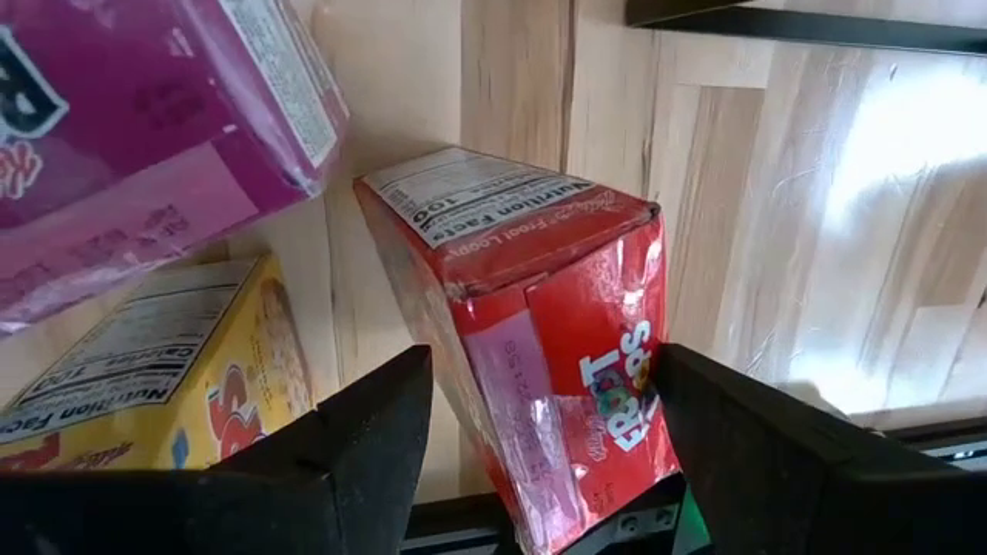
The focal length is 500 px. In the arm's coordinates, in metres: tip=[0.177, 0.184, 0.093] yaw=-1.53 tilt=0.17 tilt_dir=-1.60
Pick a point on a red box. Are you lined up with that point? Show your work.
Red box: pixel (538, 293)
Spot straight below the gripper: (551, 362)
Error right in the image ≈ -0.007 m
Error up in the image ≈ 0.023 m
Image right, in the arm's axes = (cos(yaw), sin(yaw)) = (cos(-1.53), sin(-1.53)) = (0.041, -0.999)
Image up, in the arm's axes = (-sin(yaw), cos(yaw)) = (0.999, 0.041)
Move = error right · image right + error up · image up = -0.007 · (0.041, -0.999) + 0.023 · (0.999, 0.041) = (0.023, 0.008) m
New position = tip + move = (0.177, 0.184) + (0.023, 0.008) = (0.200, 0.192) m
Length of the move = √(0.023² + 0.008²) = 0.024 m
Lined up (within 0.02 m)? 0.024 ≥ 0.02, so no
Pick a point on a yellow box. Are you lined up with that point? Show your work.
Yellow box: pixel (154, 370)
Spot straight below the gripper: (551, 362)
Error right in the image ≈ -0.090 m
Error up in the image ≈ -0.005 m
Image right, in the arm's axes = (cos(yaw), sin(yaw)) = (cos(-1.53), sin(-1.53)) = (0.041, -0.999)
Image up, in the arm's axes = (-sin(yaw), cos(yaw)) = (0.999, 0.041)
Move = error right · image right + error up · image up = -0.090 · (0.041, -0.999) + (-0.005) · (0.999, 0.041) = (-0.009, 0.090) m
New position = tip + move = (0.177, 0.184) + (-0.009, 0.090) = (0.168, 0.274) m
Length of the move = √((-0.009)² + 0.090²) = 0.090 m
Lined up (within 0.02 m)? 0.090 ≥ 0.02, so no
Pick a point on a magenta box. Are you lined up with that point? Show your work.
Magenta box: pixel (139, 107)
Spot straight below the gripper: (551, 362)
Error right in the image ≈ -0.062 m
Error up in the image ≈ 0.055 m
Image right, in the arm's axes = (cos(yaw), sin(yaw)) = (cos(-1.53), sin(-1.53)) = (0.041, -0.999)
Image up, in the arm's axes = (-sin(yaw), cos(yaw)) = (0.999, 0.041)
Move = error right · image right + error up · image up = -0.062 · (0.041, -0.999) + 0.055 · (0.999, 0.041) = (0.052, 0.064) m
New position = tip + move = (0.177, 0.184) + (0.052, 0.064) = (0.229, 0.248) m
Length of the move = √(0.052² + 0.064²) = 0.082 m
Lined up (within 0.02 m)? 0.082 ≥ 0.02, so no
